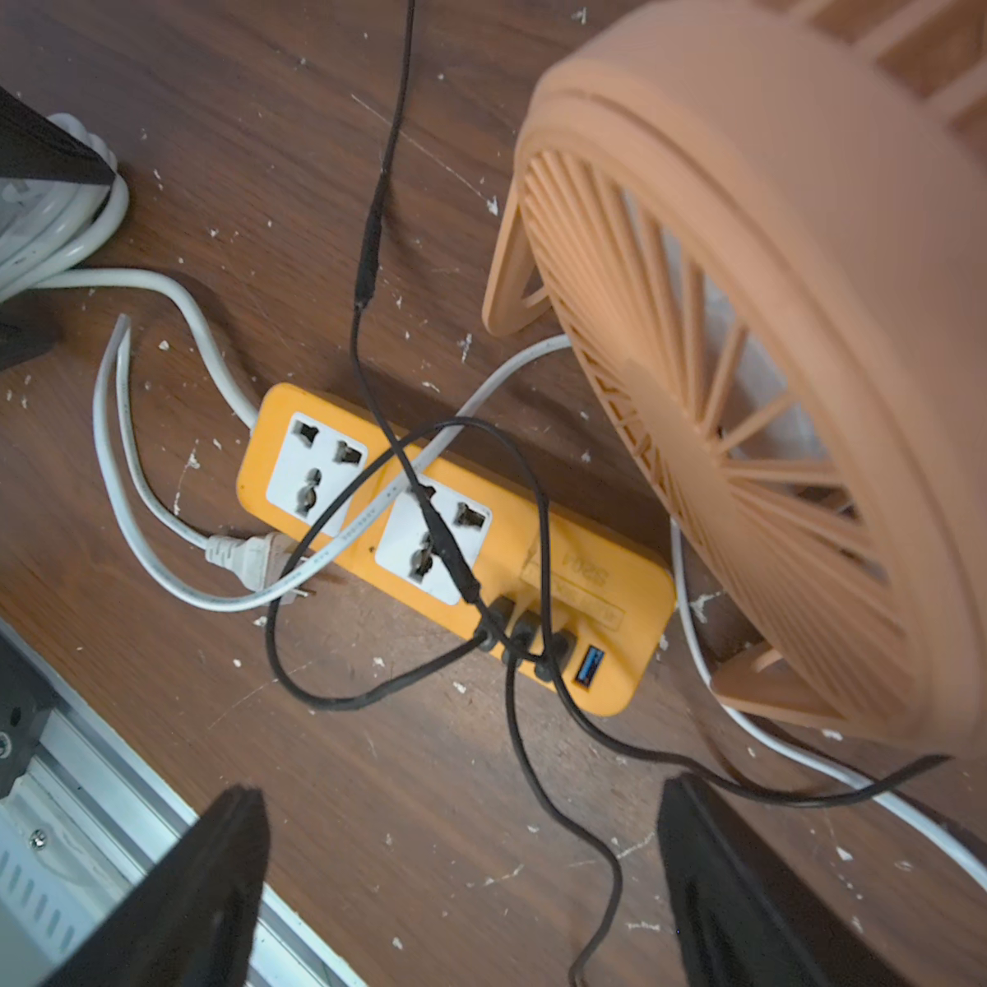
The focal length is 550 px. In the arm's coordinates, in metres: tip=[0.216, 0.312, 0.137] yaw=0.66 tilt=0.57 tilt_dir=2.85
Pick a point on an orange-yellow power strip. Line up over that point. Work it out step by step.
Orange-yellow power strip: at (317, 440)
Going straight down, the gripper lands at: (531, 673)
Offset right in the image ≈ -0.077 m
Offset up in the image ≈ 0.069 m
Image right, in the arm's axes = (cos(yaw), sin(yaw)) = (cos(0.66), sin(0.66)) = (0.790, 0.613)
Image up, in the arm's axes = (-sin(yaw), cos(yaw)) = (-0.613, 0.790)
Move = offset right · image right + offset up · image up = -0.077 · (0.790, 0.613) + 0.069 · (-0.613, 0.790) = (-0.103, 0.007) m
Target = tip + move = (0.216, 0.312) + (-0.103, 0.007) = (0.113, 0.319) m
Length of the move = √((-0.103)² + 0.007²) = 0.103 m
Lined up before the move (within 0.02 m)? 0.103 ≥ 0.02, so no
